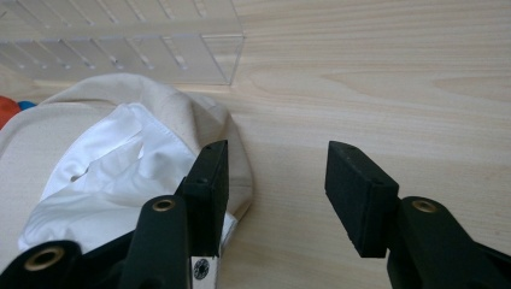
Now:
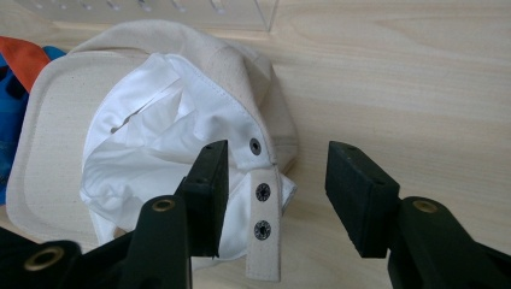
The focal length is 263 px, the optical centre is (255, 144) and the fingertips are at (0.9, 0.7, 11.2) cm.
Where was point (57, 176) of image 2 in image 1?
[4, 228]
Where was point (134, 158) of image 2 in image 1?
[86, 203]
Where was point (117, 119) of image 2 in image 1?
[79, 168]
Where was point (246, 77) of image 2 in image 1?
[191, 118]
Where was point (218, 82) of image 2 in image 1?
[165, 123]
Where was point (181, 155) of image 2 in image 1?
[132, 198]
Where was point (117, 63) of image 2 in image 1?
[85, 113]
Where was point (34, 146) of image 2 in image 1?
out of view
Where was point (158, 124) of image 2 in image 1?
[116, 169]
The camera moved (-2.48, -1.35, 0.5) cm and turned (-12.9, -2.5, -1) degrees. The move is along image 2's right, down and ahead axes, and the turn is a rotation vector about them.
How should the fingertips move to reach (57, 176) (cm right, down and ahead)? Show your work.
Same point in image 1: (4, 228)
Lens distortion: small
Corrected for the turn = (4, 228) rotated by (12.9, 2.5, 1) degrees = (34, 160)
Shift in x = 34 - 57 = -23 px
Pixels from centre = 34 - 255 = -221 px
Depth = (focal length * move right - pixels from centre * move ahead) / shift = (263 * (-2.48) - (-221) * 0.5) / (-23) = (-652.24 - (-110.5)) / (-23) = -541.74 / (-23) = 23.6 cm
Right of the camera ~ -18.0 cm
Down from the camera ~ 2.9 cm
Offset = (right, down, depth) - fingertips = (-18.0, 2.9, 23.6) - (0.9, 0.7, 11.2) = (-18.9, 2.2, 12.4) cm
Between the fingers? no
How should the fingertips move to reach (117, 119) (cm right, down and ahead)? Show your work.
Same point in image 1: (79, 168)
Lens distortion: small
Corrected for the turn = (79, 168) rotated by (12.9, 2.5, 1) degrees = (94, 106)
Shift in x = 94 - 117 = -23 px
Pixels from centre = 94 - 255 = -161 px
Depth = (focal length * move right - pixels from centre * move ahead) / shift = (263 * (-2.48) - (-161) * 0.5) / (-23) = (-652.24 - (-80.5)) / (-23) = -571.74 / (-23) = 24.9 cm
Right of the camera = (x - centre x) * depth / focal length = (117 - 255) * 24.9 / 263 = -13.1 cm
Down from the camera = (y - centre y) * depth / focal length = (119 - 144) * 24.9 / 263 = -2.4 cm
Offset = (right, down, depth) - fingertips = (-13.1, -2.4, 24.9) - (0.9, 0.7, 11.2) = (-14.0, -3.1, 13.7) cm
Between the fingers? no
